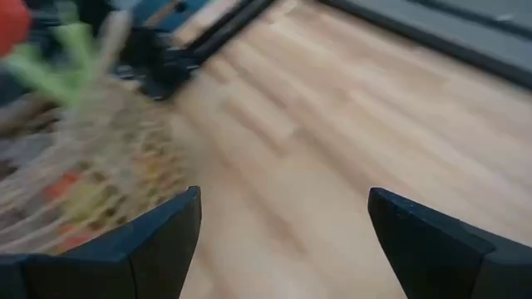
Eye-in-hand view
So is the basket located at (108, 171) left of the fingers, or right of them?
Left!
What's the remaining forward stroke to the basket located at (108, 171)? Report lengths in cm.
20.8 cm from the fingertips.
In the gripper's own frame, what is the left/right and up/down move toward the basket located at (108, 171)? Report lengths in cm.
Shift 20.5 cm to the left and 8.5 cm down.
